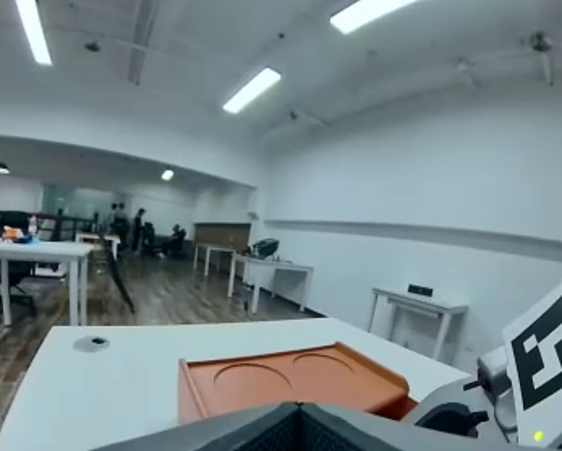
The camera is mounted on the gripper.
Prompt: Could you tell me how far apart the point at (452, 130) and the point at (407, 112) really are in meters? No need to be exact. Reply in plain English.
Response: Estimated: 0.6 m.

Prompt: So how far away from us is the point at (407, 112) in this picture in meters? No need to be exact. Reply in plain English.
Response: It's 2.7 m away.

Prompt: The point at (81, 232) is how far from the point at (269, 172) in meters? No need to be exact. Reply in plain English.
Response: It's about 3.6 m.

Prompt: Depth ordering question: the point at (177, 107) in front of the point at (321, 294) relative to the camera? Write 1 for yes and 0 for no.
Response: 0

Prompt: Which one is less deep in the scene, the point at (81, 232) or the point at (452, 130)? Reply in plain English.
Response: Looks like the point at (452, 130).

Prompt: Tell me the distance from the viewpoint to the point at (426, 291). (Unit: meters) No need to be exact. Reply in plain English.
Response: 2.1 m or so.

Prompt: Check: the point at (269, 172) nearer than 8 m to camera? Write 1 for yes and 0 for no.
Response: 1

